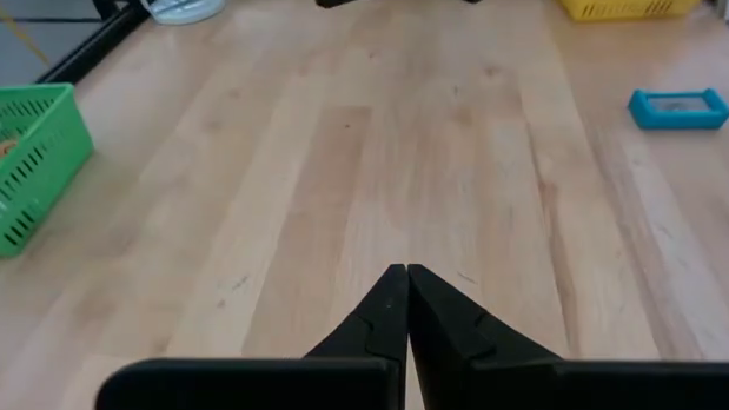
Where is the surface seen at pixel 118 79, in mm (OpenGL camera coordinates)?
(-279, 142, -434)

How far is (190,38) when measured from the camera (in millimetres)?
485

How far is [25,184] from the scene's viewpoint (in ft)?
0.94

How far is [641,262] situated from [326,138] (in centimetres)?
25.2

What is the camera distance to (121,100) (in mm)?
405

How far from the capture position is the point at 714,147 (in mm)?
298

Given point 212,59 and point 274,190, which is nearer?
point 274,190

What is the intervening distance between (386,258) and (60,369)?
206mm

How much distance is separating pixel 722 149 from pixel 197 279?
0.41m

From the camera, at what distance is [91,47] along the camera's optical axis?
0.45 metres

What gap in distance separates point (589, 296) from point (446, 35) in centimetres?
33.0

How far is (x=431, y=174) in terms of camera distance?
0.30m

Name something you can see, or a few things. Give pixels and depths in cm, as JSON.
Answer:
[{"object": "blue block", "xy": [680, 108], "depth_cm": 31.2}]

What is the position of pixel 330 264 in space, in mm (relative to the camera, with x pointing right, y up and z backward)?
(-23, -40, -257)

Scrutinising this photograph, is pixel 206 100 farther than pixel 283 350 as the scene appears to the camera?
Yes

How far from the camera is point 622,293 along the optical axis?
0.23m

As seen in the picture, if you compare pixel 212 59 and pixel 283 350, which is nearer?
pixel 283 350

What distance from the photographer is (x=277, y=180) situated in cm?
31.1
